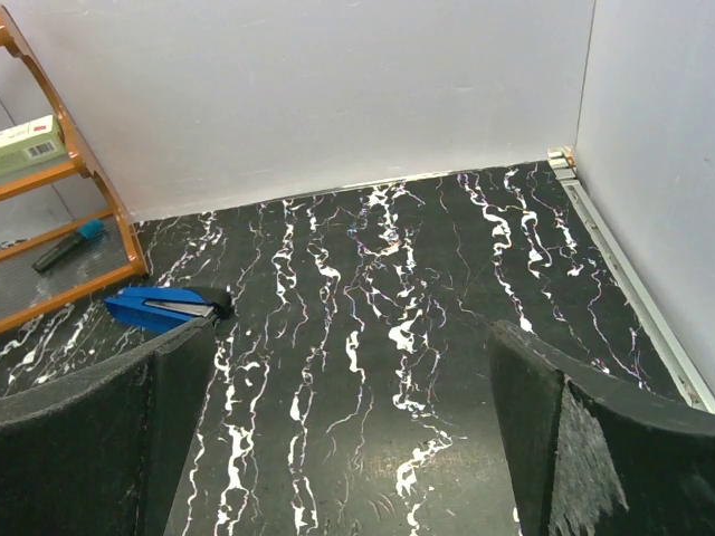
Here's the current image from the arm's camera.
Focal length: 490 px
Check which of the spot at pixel [459, 354] and the spot at pixel [513, 452] is farther from the camera. Answer in a sentence. Looking at the spot at pixel [459, 354] and the spot at pixel [513, 452], the one further back is the spot at pixel [459, 354].
Say the depth of the spot at pixel [667, 59]. Answer in a sentence. From where the picture was taken, the spot at pixel [667, 59] is about 44.1cm away.
How far would I have to move to get from the spot at pixel [11, 189] to the spot at pixel [513, 452] in a straight line? Answer in a sentence. A string stretched from the spot at pixel [11, 189] to the spot at pixel [513, 452] would measure 62.3cm.
